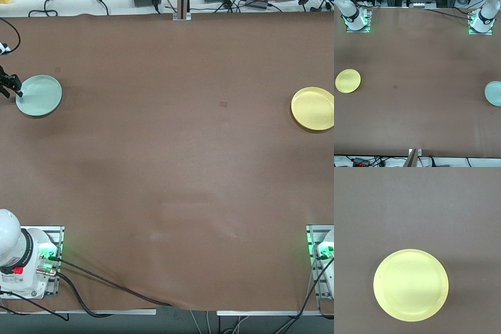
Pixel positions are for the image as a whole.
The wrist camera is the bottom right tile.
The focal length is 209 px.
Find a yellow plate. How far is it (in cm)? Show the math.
Pixel: (411, 284)
Edges: (373, 285), (448, 285)
Size in the image = 448 − 373 = 75 px
True size ≈ 18.7 cm
Distance from the camera = focal length × true size ÷ size in the image = 209 × 18.7 ÷ 75 = 52.1 cm
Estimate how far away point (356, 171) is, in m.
0.48
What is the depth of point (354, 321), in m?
0.55
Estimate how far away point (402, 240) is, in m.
0.51
